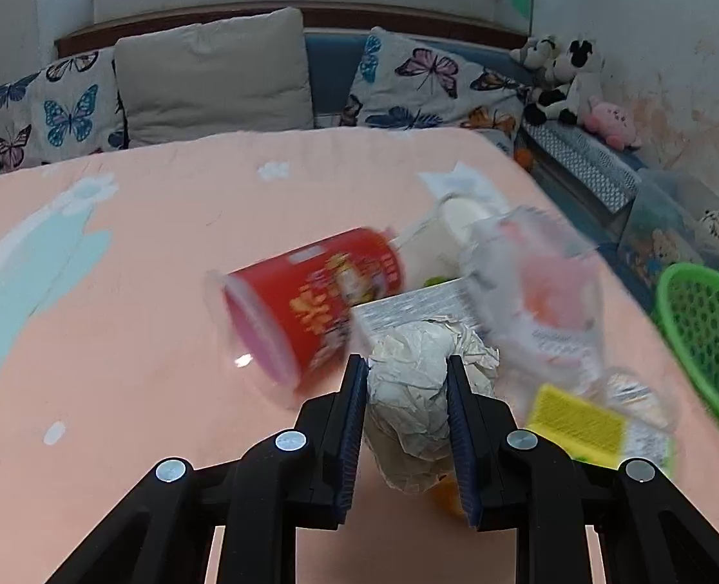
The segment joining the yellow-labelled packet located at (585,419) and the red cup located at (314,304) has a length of 16.5 cm.
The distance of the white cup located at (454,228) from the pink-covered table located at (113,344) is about 26.8 cm.
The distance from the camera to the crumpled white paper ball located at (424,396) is 10.5 cm.
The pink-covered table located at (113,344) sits 26.4 cm from the camera.
